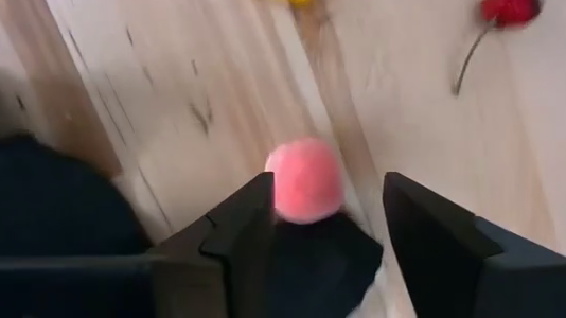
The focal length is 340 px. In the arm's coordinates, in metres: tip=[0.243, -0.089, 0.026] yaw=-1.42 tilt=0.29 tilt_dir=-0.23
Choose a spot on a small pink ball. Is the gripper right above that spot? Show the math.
Small pink ball: pixel (304, 180)
Going straight down, the gripper lands at: (321, 171)
Offset right in the picture ≈ -0.008 m
Offset up in the picture ≈ -0.003 m
Picture right, in the arm's axes = (cos(yaw), sin(yaw)) = (cos(-1.42), sin(-1.42)) = (0.150, -0.989)
Picture up, in the arm's axes = (-sin(yaw), cos(yaw)) = (0.989, 0.150)
Move = offset right * picture right + offset up * picture up = -0.008 * (0.150, -0.989) + (-0.003) * (0.989, 0.150) = (-0.004, 0.007) m
New position = tip + move = (0.243, -0.089) + (-0.004, 0.007) = (0.239, -0.082) m
Distance to move = sqrt((-0.004)^2 + 0.007^2) = 0.008 m
Lined up (within 0.02 m)? 0.008 < 0.02, so yes
